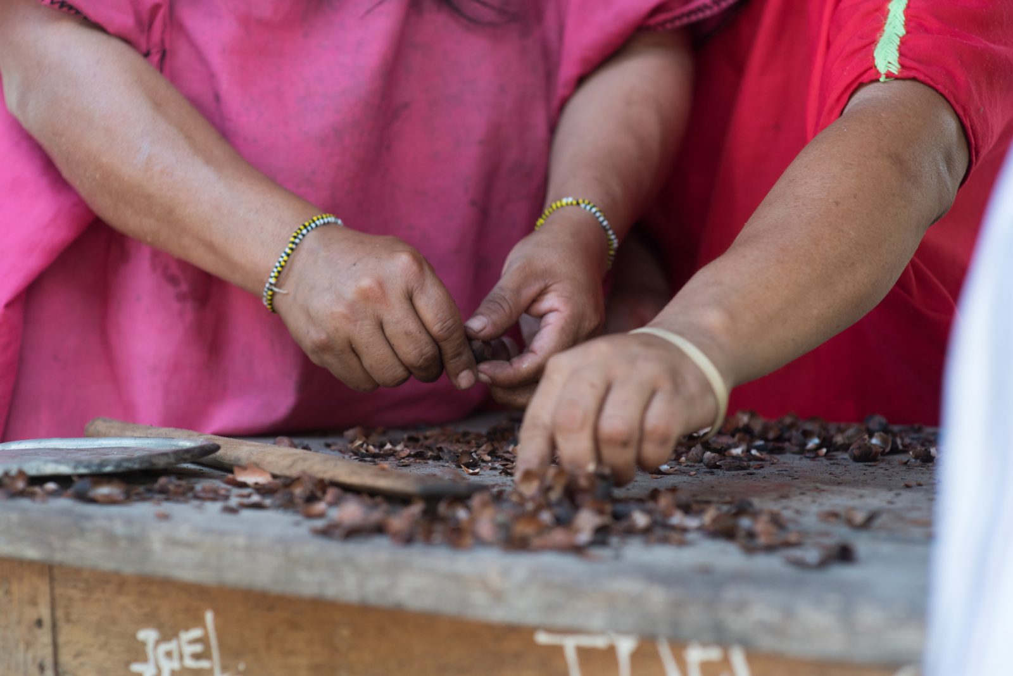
- Of the beaded bracelet at pixel [288, 255] and the white plastic bangle, which sits deeper in the scene?
= beaded bracelet
